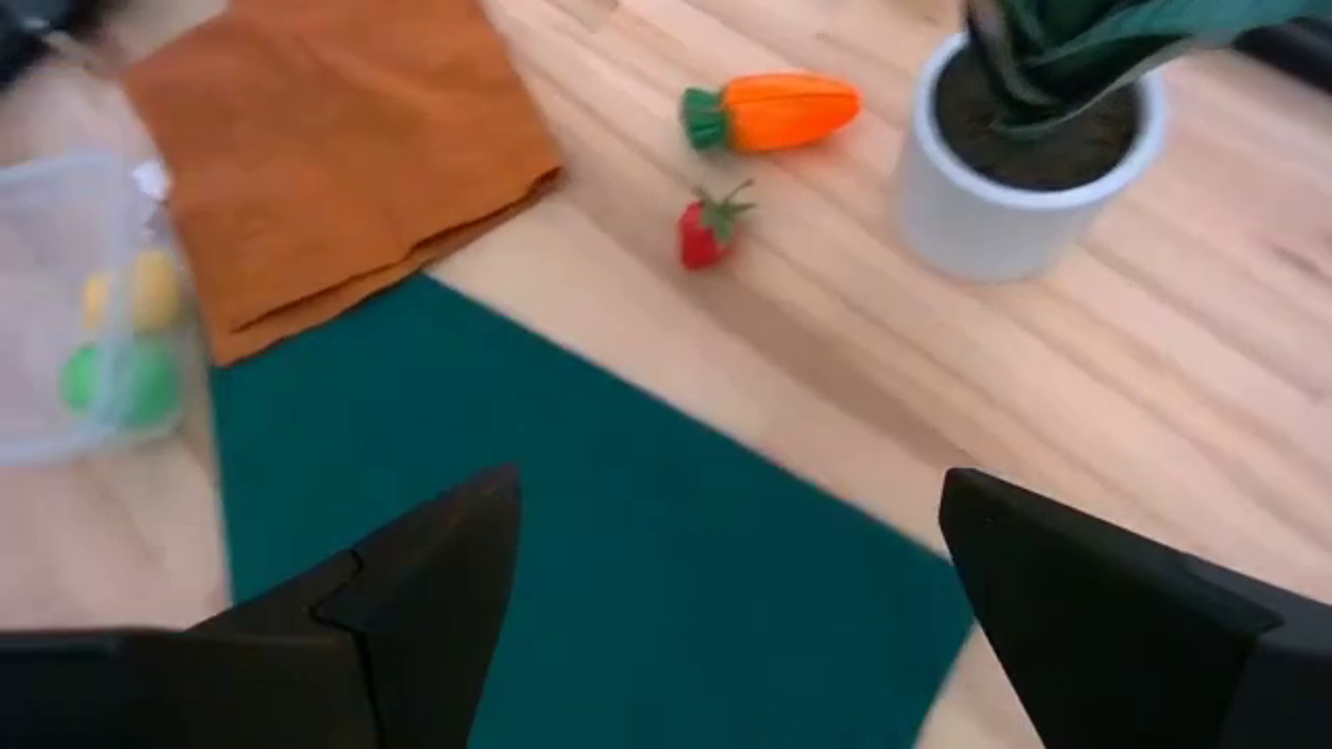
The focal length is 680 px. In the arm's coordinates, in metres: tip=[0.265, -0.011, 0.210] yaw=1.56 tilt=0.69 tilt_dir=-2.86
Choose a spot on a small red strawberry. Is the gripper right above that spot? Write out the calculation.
Small red strawberry: at (708, 229)
Going straight down, the gripper lands at: (790, 553)
Error right in the image ≈ -0.030 m
Error up in the image ≈ 0.154 m
Image right, in the arm's axes = (cos(yaw), sin(yaw)) = (cos(1.56), sin(1.56)) = (0.011, 1.000)
Image up, in the arm's axes = (-sin(yaw), cos(yaw)) = (-1.000, 0.011)
Move = error right × image right + error up × image up = -0.030 × (0.011, 1.000) + 0.154 × (-1.000, 0.011) = (-0.154, -0.028) m
Goal = tip + move = (0.265, -0.011) + (-0.154, -0.028) = (0.111, -0.039) m
Length of the move = √((-0.154)² + (-0.028)²) = 0.157 m
Lined up (within 0.02 m)? 0.157 ≥ 0.02, so no
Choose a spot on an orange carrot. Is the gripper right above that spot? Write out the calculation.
Orange carrot: at (775, 111)
Going straight down, the gripper lands at: (790, 553)
Error right in the image ≈ 0.006 m (measured parallel to the ground, though from here the point appears left of the landing spot)
Error up in the image ≈ 0.216 m
Image right, in the arm's axes = (cos(yaw), sin(yaw)) = (cos(1.56), sin(1.56)) = (0.011, 1.000)
Image up, in the arm's axes = (-sin(yaw), cos(yaw)) = (-1.000, 0.011)
Move = error right × image right + error up × image up = 0.006 × (0.011, 1.000) + 0.216 × (-1.000, 0.011) = (-0.216, 0.008) m
Goal = tip + move = (0.265, -0.011) + (-0.216, 0.008) = (0.049, -0.003) m
Length of the move = √((-0.216)² + 0.008²) = 0.216 m
Lined up (within 0.02 m)? 0.216 ≥ 0.02, so no
